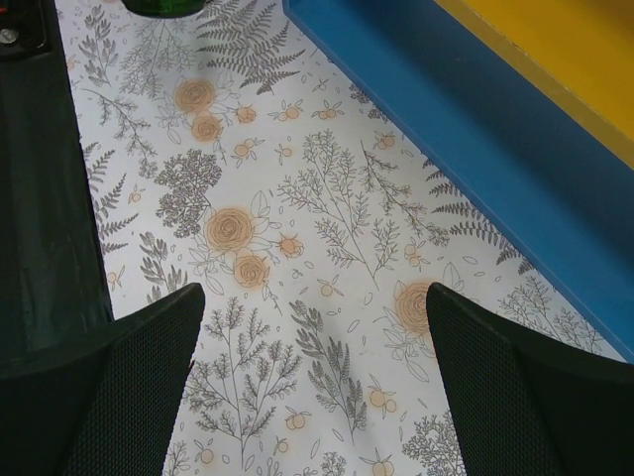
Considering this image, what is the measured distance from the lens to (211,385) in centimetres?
29.2

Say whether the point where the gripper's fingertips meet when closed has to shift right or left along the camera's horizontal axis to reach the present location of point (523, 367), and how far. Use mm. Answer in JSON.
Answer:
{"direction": "right", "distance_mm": 43}

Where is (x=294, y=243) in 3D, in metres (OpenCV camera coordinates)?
(-0.019, 0.001, 0.327)

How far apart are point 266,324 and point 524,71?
0.790 ft

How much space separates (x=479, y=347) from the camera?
100 mm

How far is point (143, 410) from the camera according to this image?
0.322 feet

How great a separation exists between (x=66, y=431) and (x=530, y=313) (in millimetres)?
319

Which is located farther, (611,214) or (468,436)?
(611,214)

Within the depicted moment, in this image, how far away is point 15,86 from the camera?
0.387m

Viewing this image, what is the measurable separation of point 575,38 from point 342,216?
0.637ft

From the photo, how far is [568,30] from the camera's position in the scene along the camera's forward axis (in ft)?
0.699

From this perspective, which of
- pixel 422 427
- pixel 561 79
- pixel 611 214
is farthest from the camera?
pixel 611 214

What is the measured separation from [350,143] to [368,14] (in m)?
0.147

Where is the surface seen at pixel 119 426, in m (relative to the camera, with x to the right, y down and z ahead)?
(-0.045, 0.042, 0.087)

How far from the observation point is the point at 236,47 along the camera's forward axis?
39.6cm

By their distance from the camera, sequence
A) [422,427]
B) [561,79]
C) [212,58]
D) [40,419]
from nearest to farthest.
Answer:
[40,419], [561,79], [422,427], [212,58]

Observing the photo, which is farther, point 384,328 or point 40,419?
point 384,328

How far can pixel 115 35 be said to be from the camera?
0.405m

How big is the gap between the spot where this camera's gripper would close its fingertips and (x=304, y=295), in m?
0.166

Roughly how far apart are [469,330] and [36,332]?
336mm

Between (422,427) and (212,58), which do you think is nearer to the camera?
(422,427)

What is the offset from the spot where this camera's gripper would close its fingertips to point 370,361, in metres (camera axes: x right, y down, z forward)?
(0.042, 0.071, 0.146)

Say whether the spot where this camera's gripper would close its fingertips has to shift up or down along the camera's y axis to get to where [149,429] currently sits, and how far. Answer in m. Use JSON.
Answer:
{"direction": "down", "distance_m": 0.030}

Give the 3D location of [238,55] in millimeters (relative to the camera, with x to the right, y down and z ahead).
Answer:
(-80, -190, 393)

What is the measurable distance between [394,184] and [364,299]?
10.6 centimetres

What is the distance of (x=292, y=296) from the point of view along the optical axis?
1.026ft

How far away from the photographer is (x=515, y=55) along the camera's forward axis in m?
0.214
